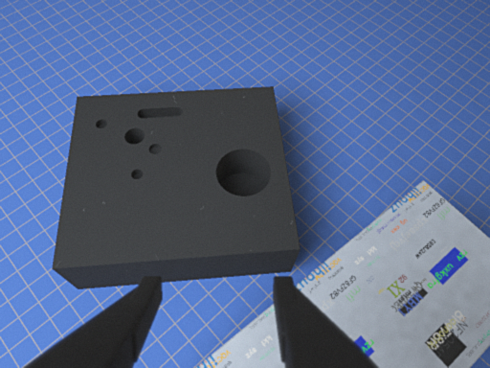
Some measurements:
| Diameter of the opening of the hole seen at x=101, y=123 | 1 centimeter |
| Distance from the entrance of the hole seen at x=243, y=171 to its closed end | 4 centimeters |
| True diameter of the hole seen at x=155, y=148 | 1 centimeter |
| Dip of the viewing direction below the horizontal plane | 61° |
